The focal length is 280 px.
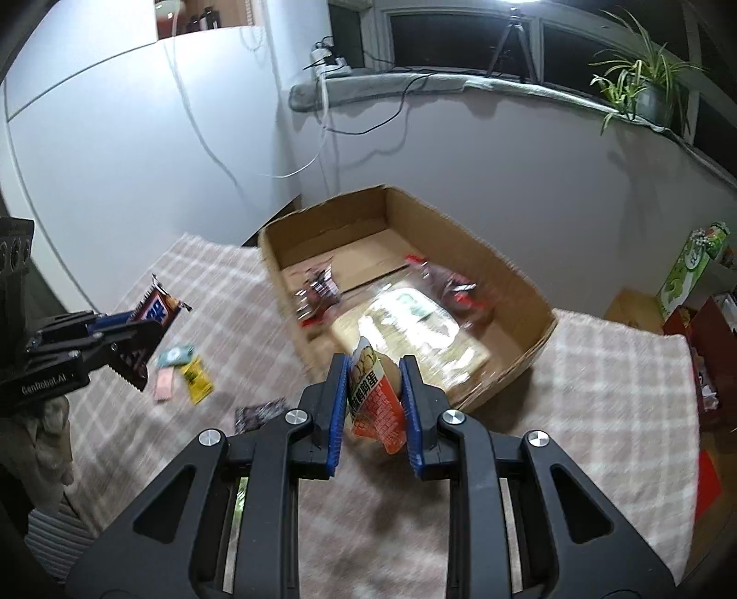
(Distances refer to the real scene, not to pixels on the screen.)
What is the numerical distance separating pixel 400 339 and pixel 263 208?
2.001ft

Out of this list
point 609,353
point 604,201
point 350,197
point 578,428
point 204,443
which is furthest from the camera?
point 604,201

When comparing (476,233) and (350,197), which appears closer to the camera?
(350,197)

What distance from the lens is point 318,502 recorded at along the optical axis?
15.6 cm

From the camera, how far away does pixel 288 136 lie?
0.667m

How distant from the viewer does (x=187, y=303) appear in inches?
12.34

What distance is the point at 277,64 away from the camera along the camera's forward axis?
521 millimetres

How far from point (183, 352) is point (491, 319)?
0.316m

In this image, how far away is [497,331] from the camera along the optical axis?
0.772 feet

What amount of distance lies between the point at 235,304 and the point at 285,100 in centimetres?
58.4

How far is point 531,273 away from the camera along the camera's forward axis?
66.5 centimetres

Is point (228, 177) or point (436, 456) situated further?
point (228, 177)

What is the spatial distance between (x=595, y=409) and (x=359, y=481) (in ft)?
0.667

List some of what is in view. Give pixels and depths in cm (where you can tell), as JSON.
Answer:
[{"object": "dark red-trimmed wrapper", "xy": [454, 286], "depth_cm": 23.0}, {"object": "potted plant", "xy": [645, 92]}, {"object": "dark packet", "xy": [260, 413], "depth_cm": 19.9}, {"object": "orange-and-white egg snack packet", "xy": [376, 406], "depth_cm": 9.9}, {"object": "flat clear-wrapped pale pack", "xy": [415, 323]}, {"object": "green carton", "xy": [691, 267]}]

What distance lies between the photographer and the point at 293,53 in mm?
546

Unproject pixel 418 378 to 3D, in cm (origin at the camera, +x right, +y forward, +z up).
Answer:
(1.7, 9.8, -3.2)

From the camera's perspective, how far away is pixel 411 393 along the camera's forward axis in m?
0.090

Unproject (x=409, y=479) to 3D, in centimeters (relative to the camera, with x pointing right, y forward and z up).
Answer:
(2.7, 16.4, -13.1)
